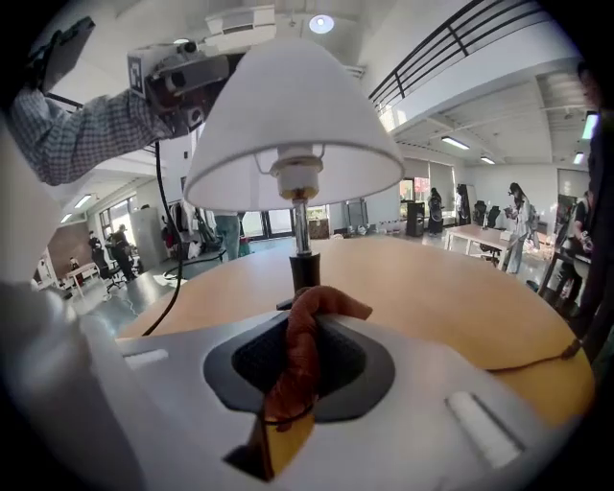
distant one of point (346, 261), point (383, 311) ... Point (346, 261)
point (182, 216)–point (383, 311) distance ... 4327 mm
point (416, 332) camera range ... 159 mm
point (346, 261) / point (411, 144) distance ... 4925 mm
point (411, 144) observed depth ... 3158 mm
measured distance point (389, 233) to point (242, 314) ... 4153 mm
